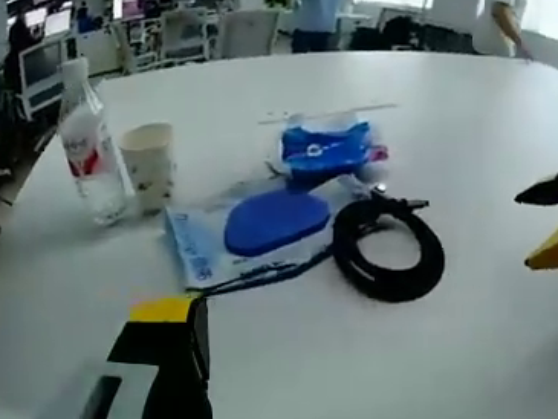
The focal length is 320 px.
Depth check: is point 338,335 in front of point 275,286 from the camera's point of view? True or false? true
What's the distance between point 554,331 and point 338,335, in cm? Just the number. 18.0
camera to point 230,332 distance pls
Answer in cm. Just the number. 23.7
What's the range from the camera to point 551,118, in cm? Just the number. 55.4
